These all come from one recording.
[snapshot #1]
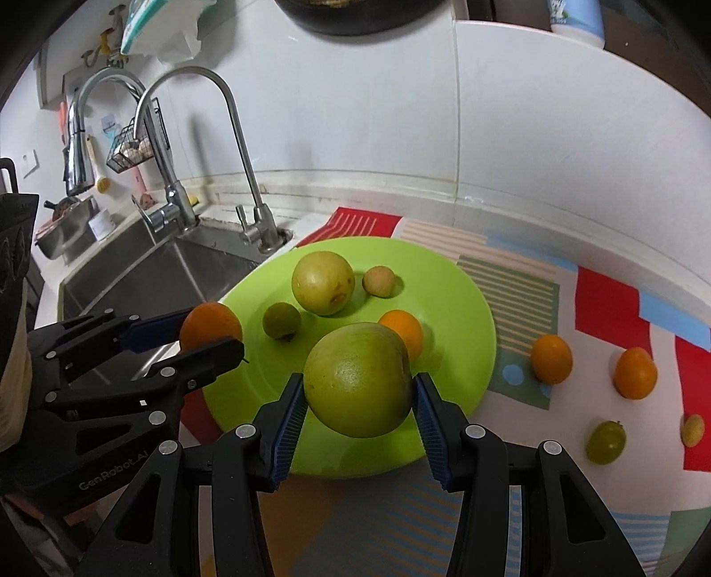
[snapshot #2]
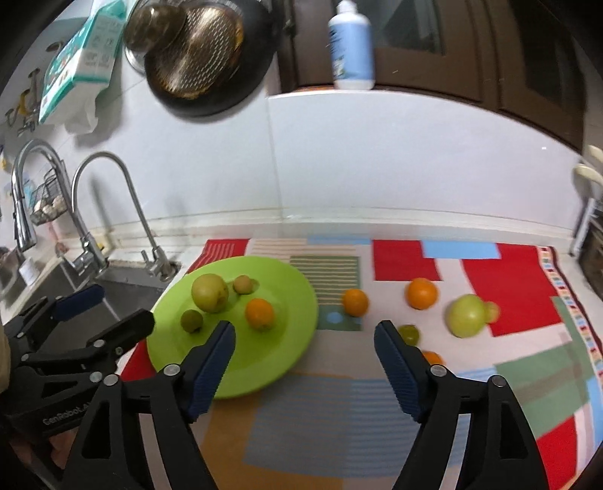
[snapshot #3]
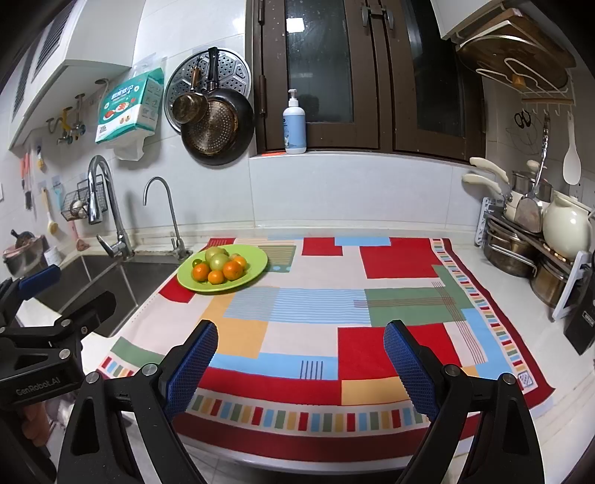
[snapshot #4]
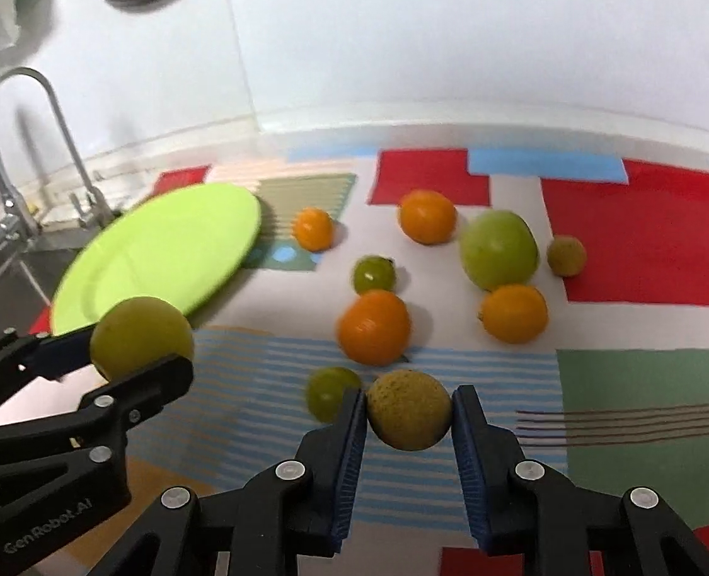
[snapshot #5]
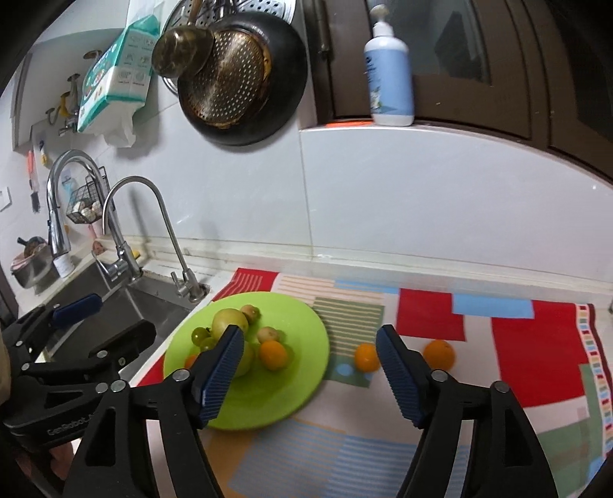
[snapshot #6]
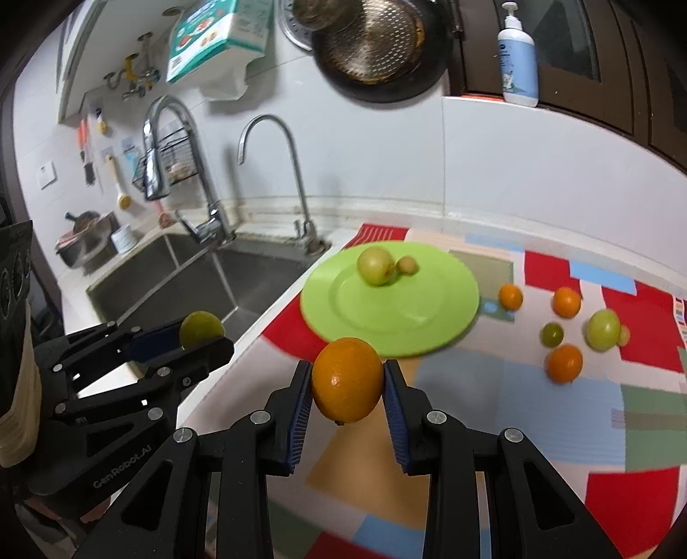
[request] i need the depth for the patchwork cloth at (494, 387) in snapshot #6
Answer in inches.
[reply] 8.4
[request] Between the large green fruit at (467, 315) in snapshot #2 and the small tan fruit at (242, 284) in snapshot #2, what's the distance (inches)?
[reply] 10.8
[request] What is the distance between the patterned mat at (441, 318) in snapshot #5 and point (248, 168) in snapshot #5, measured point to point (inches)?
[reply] 14.6
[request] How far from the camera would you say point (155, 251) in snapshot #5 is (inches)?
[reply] 22.0
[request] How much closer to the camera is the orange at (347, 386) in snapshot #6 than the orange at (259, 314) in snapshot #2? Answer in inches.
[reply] 5.6
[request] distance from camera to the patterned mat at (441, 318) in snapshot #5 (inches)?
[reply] 11.5
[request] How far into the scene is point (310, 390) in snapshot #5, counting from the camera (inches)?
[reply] 8.6
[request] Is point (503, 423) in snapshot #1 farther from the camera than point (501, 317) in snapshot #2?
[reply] no
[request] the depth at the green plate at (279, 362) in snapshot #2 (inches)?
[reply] 8.3
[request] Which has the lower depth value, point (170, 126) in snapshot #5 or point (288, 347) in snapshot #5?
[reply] point (288, 347) in snapshot #5
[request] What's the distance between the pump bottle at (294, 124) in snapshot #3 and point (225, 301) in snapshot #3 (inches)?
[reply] 18.4
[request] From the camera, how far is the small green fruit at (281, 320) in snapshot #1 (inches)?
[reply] 7.6
